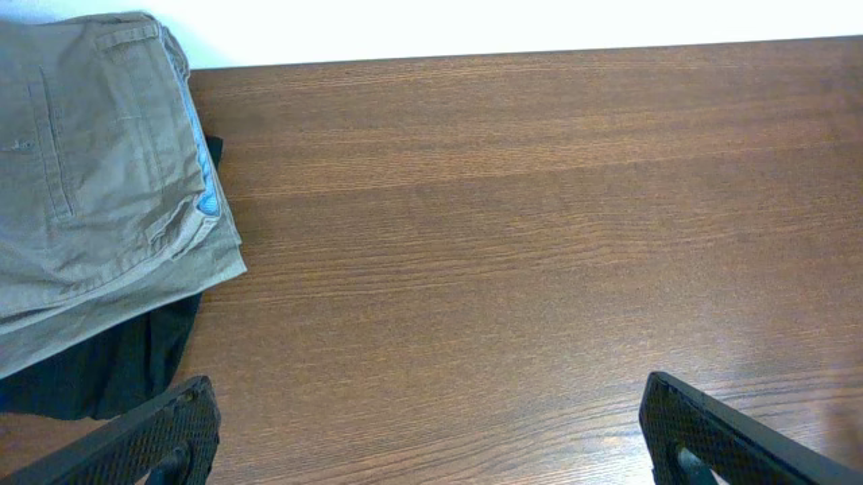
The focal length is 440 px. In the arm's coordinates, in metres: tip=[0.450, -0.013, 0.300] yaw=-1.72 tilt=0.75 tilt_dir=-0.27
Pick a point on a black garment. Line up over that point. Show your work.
Black garment: pixel (95, 381)
Going straight down, the gripper lands at: (394, 379)
Error right in the image ≈ -0.235 m
Error up in the image ≈ -0.004 m
Image right, in the arm's axes = (cos(yaw), sin(yaw)) = (cos(-1.72), sin(-1.72)) = (-0.149, -0.989)
Image up, in the arm's axes = (-sin(yaw), cos(yaw)) = (0.989, -0.149)
Move = error right × image right + error up × image up = -0.235 × (-0.149, -0.989) + (-0.004) × (0.989, -0.149) = (0.031, 0.233) m
Target = tip + move = (0.450, -0.013) + (0.031, 0.233) = (0.481, 0.220) m
Distance to move = √(0.031² + 0.233²) = 0.235 m
Lined up before the move (within 0.02 m)? 0.235 ≥ 0.02, so no
